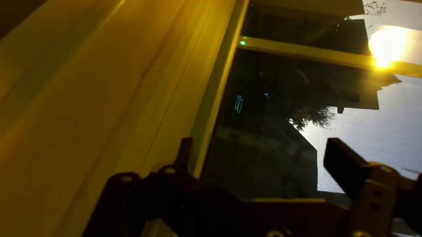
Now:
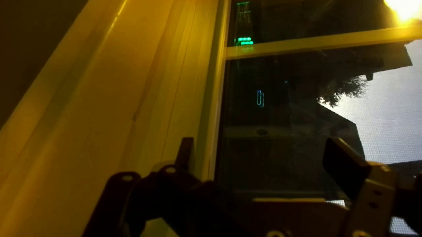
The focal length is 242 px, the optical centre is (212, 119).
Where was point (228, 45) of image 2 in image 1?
[241, 34]
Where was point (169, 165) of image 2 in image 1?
on the gripper
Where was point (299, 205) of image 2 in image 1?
on the gripper
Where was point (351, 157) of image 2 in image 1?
on the gripper
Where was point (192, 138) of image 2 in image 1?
on the gripper
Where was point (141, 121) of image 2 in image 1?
[149, 80]
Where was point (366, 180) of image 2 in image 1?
on the gripper
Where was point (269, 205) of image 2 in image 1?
on the gripper
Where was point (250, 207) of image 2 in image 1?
on the gripper
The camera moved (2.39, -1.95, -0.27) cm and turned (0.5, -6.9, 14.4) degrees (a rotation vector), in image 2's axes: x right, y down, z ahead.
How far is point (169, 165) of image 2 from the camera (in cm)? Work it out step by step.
Match in image 1: it moves with the camera, so can't triangulate
Depth ~ 11.8 cm
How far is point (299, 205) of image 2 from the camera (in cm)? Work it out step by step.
Match in image 1: it moves with the camera, so can't triangulate
Depth ~ 9.4 cm
